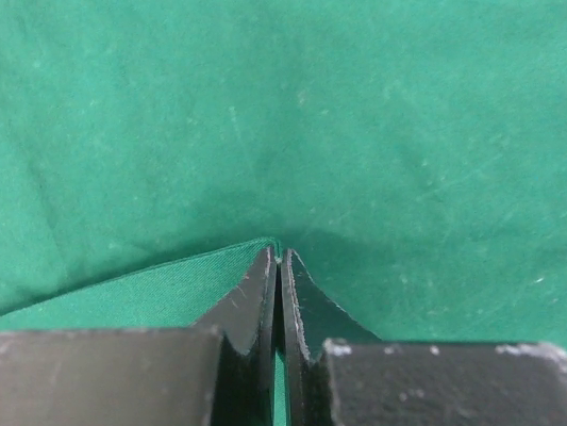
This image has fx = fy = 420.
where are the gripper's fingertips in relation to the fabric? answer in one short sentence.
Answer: the fingertips are at the edge of the folded green fabric, pinching its corner.
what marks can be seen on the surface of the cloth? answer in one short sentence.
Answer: it has small, pale specks scattered over it.
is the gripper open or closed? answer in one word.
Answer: closed
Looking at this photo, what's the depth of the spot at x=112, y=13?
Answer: 15.8cm
